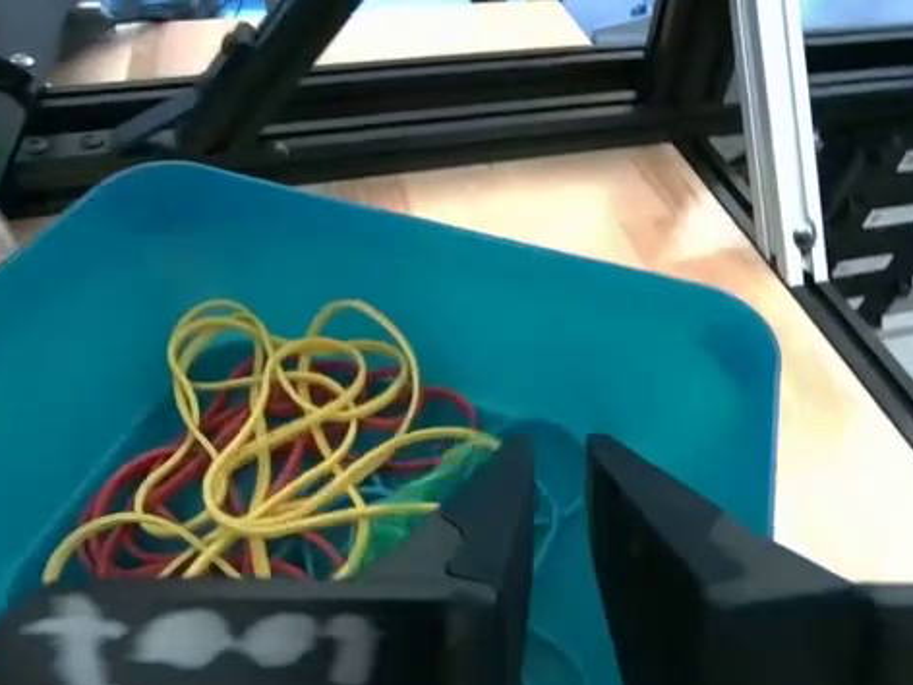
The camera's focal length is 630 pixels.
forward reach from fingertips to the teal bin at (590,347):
3 in
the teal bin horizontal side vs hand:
right
